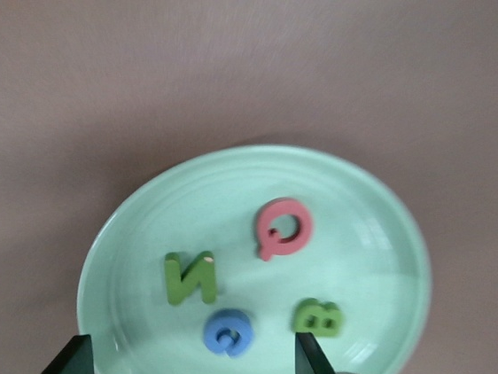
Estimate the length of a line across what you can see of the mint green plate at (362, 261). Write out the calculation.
Physical span ≈ 19.1 cm
Opposite edges: (80, 285), (430, 285)
Apparent span = 430 - 80 = 350 px
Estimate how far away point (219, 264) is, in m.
0.206
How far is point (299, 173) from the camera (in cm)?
18.2
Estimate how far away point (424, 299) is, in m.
0.193
